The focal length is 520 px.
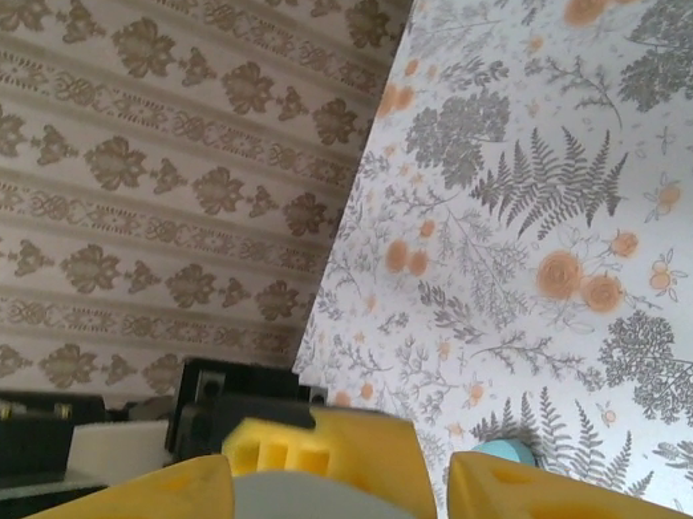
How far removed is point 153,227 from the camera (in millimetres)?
686

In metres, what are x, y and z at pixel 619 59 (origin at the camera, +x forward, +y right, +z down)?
(0.423, 0.219, -0.160)

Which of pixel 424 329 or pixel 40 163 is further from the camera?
pixel 40 163

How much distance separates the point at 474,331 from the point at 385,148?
286mm

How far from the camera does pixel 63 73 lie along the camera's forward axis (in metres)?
0.586

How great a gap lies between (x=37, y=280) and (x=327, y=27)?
505mm

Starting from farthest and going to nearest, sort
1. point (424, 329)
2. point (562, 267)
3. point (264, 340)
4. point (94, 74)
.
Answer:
1. point (264, 340)
2. point (94, 74)
3. point (424, 329)
4. point (562, 267)

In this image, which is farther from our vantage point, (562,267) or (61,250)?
(61,250)

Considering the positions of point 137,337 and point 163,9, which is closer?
point 163,9

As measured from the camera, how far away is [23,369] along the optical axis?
0.660 meters

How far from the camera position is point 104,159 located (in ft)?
2.081

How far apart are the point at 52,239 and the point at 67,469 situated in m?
0.565

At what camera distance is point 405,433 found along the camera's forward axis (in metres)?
0.139

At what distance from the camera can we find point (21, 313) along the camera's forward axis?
64.0 centimetres

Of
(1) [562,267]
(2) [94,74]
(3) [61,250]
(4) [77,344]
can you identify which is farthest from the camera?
(4) [77,344]

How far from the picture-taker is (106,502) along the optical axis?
7.1cm

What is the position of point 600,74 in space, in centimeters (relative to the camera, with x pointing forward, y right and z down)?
(43.5, 21.0, -15.2)

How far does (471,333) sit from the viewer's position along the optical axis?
0.496 meters

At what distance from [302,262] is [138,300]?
246 millimetres

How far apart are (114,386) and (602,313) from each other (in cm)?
63.7

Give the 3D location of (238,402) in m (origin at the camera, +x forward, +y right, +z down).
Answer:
(0.152, -0.032, 0.043)

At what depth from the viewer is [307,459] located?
134 millimetres

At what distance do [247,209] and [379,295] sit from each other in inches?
9.54
